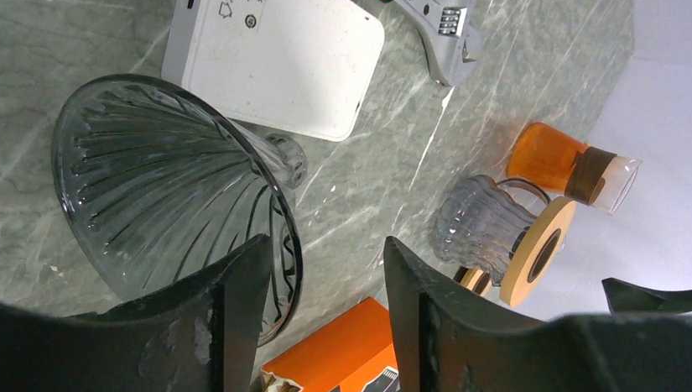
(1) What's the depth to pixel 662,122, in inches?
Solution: ~28.8 inches
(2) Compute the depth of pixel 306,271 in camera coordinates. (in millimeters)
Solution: ~281 millimeters
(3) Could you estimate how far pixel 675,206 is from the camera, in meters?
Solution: ~0.708 meters
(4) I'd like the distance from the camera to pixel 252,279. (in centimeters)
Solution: ~10.3 centimeters
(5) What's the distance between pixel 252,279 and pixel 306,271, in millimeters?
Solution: ~182 millimeters
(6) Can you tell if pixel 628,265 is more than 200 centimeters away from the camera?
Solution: no
